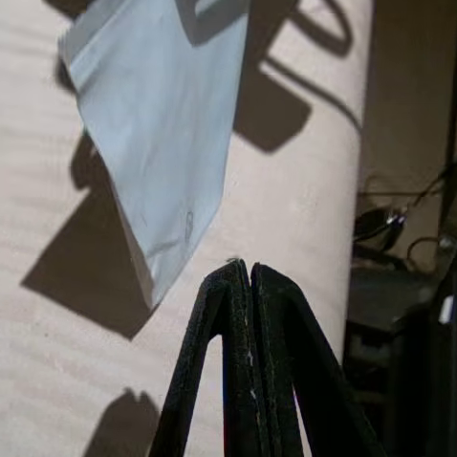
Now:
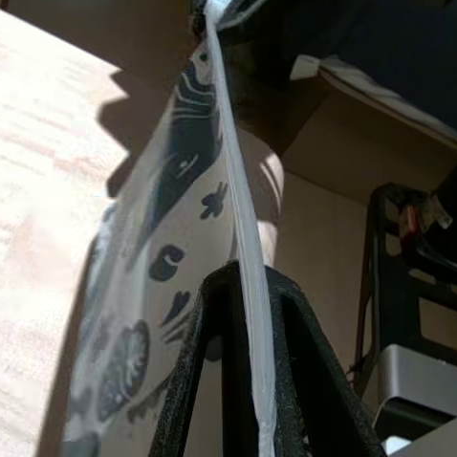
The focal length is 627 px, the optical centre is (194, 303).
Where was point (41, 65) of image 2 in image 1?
out of view
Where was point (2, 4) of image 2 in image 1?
out of view
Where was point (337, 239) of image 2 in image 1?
[419, 34]
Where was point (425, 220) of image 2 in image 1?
out of view
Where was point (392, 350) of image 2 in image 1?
out of view
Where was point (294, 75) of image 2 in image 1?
out of view
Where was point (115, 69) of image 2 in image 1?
out of view
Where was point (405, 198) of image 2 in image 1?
out of view
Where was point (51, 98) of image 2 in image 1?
out of view
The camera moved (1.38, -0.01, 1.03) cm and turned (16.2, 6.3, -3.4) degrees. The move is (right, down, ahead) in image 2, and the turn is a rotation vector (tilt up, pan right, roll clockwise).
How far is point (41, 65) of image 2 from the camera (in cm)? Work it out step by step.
In image 1: out of view, so can't triangulate
Estimated depth ≈ 32.9 cm
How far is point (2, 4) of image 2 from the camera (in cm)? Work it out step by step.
In image 1: out of view, so can't triangulate
Estimated depth ≈ 34.2 cm
